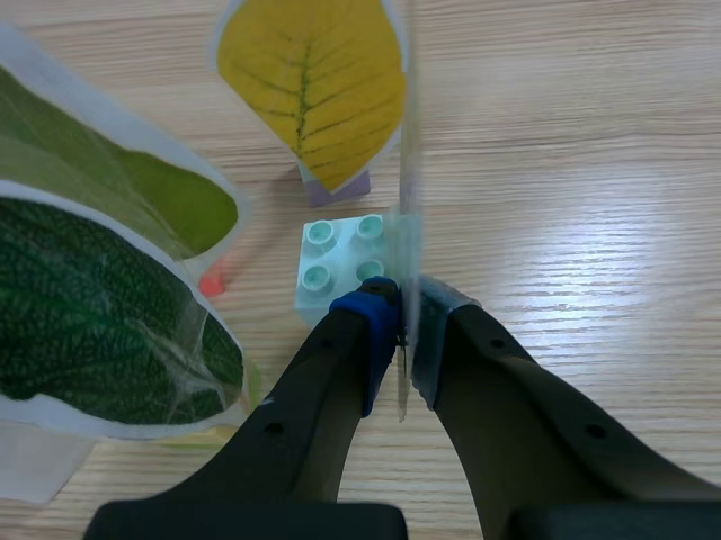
Q1. I'm wondering how far the yellow leaf card @ (310,84) is from the purple brick @ (328,196). In centimetres, please. Answer in a sentence.
A1. A string stretched from the purple brick @ (328,196) to the yellow leaf card @ (310,84) would measure 6.6 cm.

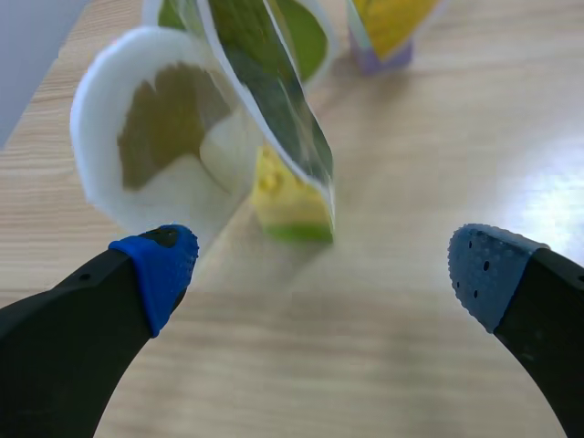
Q2. I'm wondering how far the olive leaf @ (164,151) is from the yellow-green stand @ (290,208). In centimetres, please. Answer in a sentence.
A2. A string stretched from the yellow-green stand @ (290,208) to the olive leaf @ (164,151) would measure 5.6 cm.

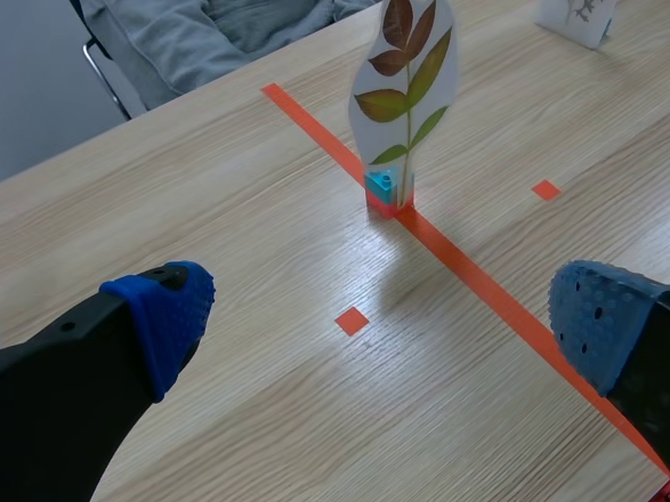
Q3. I'm wondering how far the leaf card @ (404,90) is from the point at (192,411). In centimetres, please. Answer in a sentence.
A3. A string stretched from the point at (192,411) to the leaf card @ (404,90) would measure 27.7 cm.

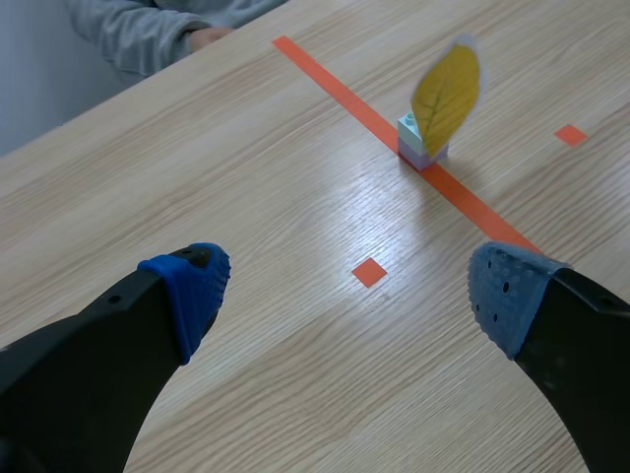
Q4. I'm wondering how far the point at (542,58) is from the leaf @ (448,94). In centimetres, please. Answer in a sentence.
A4. A string stretched from the leaf @ (448,94) to the point at (542,58) would measure 19.1 cm.

